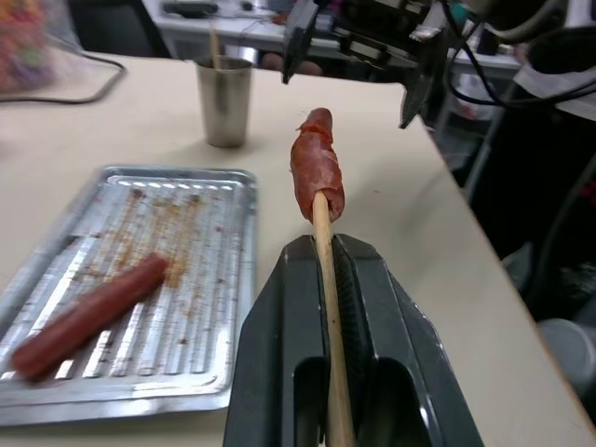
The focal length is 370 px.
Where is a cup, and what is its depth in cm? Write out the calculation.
Position in the image: (224, 88)
Edge pixels: (224, 57), (224, 146)
Span in pixels = 146 - 57 = 89 px
Real span ~ 9.9 cm
Depth = focal length * real span / span in pixels = 370 * 9.9 / 89 = 41.2 cm
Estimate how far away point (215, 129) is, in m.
0.41
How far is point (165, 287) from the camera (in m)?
0.24
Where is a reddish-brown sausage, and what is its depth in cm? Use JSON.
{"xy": [42, 353], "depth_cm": 17.9}
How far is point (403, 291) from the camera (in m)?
0.07
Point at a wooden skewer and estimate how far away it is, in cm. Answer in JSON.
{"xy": [340, 428], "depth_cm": 6.3}
